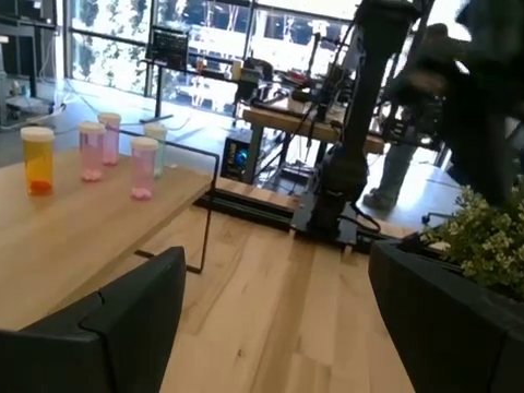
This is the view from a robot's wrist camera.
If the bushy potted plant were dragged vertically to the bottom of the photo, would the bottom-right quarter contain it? yes
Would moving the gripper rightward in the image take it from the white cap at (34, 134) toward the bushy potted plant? yes
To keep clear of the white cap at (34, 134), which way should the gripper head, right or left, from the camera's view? right
